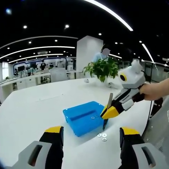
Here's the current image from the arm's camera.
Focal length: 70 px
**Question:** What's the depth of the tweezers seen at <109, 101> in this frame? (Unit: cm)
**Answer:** ~20.5 cm

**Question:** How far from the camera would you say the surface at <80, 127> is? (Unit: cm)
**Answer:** ~20.0 cm

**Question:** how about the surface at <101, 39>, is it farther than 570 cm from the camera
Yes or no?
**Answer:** no

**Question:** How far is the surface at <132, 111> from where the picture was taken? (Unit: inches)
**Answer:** ~13.3 in

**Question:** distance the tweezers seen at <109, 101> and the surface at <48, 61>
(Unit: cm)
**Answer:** ~546.5 cm

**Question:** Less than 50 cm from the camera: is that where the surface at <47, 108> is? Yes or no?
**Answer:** yes

